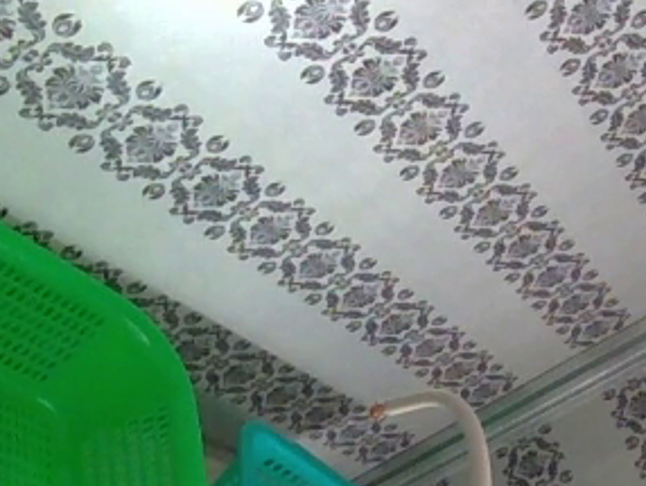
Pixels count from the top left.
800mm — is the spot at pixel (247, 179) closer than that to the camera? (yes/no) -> yes
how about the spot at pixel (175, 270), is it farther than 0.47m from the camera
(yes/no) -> yes
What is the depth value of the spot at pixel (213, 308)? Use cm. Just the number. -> 72.4
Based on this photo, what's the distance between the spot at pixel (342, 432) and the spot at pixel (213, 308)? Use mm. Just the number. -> 259
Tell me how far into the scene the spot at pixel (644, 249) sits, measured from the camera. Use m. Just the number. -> 0.790
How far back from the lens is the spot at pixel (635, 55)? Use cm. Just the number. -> 61.8
